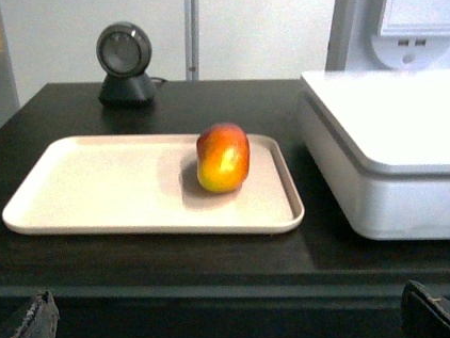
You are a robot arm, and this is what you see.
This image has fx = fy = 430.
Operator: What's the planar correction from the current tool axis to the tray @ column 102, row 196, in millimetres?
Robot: It's 103 millimetres left and 169 millimetres down.
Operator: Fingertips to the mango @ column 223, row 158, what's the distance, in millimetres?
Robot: It's 357 millimetres.
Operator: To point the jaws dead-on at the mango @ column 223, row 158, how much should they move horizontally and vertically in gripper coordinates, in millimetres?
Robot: Move 29 millimetres right and 121 millimetres down.
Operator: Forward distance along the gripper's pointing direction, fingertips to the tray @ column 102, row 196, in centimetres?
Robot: About 33.8 centimetres.
